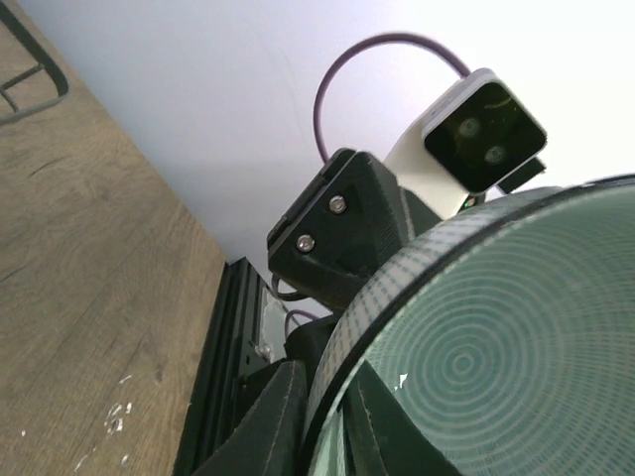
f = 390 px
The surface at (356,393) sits 7.4 cm from the camera.
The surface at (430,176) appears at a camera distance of 19.3 cm.
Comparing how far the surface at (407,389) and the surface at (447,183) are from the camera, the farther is the surface at (447,183).
